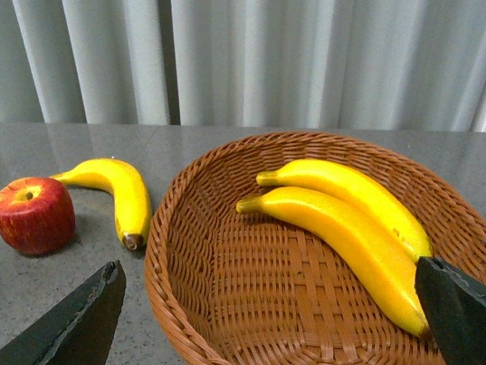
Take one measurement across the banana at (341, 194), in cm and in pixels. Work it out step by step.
True size ≈ 16.3 cm
Edge pixels: (285, 166), (428, 237)
Size in pixels = √((428 − 285)² + (237 − 166)²) = 160 px
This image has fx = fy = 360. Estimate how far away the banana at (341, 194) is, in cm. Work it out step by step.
Distance from the camera = focal length × true size ÷ size in pixels = 360 × 16.3 ÷ 160 = 36.7 cm
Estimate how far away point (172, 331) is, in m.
0.189
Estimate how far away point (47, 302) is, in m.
0.292
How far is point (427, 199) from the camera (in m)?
0.333
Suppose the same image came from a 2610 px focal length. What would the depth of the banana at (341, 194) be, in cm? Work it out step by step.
Distance from the camera = focal length × true size ÷ size in pixels = 2610 × 16.3 ÷ 160 = 265.9 cm
